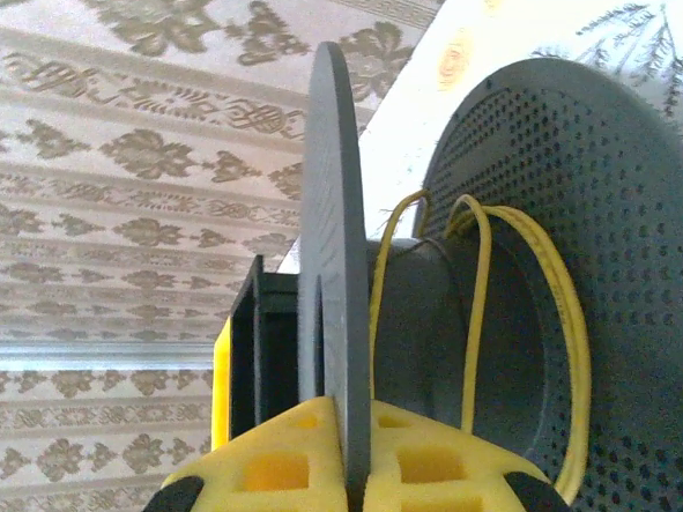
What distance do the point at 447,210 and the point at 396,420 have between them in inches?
4.99

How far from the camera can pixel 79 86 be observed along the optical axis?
0.30 m

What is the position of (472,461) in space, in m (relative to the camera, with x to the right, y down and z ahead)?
(0.019, 0.030, 0.066)

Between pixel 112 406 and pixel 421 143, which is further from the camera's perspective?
pixel 112 406

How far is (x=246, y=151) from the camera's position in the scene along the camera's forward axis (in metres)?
0.37

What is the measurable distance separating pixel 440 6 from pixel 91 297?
0.61 m

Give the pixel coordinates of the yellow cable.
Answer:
(477, 309)

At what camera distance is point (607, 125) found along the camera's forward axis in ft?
0.36

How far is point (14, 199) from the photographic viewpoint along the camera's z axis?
0.41m

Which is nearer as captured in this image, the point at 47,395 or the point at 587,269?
the point at 587,269

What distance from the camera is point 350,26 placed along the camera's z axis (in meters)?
0.27

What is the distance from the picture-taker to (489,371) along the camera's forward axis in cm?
13.3

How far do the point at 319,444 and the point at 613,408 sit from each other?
8.0 cm

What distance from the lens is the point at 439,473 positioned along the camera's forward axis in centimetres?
7.2

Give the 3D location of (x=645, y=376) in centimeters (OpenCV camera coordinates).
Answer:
(6.9, 2.7, 10.1)

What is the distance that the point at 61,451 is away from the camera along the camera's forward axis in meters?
0.81

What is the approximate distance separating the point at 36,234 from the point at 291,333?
345 mm

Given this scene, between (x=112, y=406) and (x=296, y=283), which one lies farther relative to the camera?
(x=112, y=406)
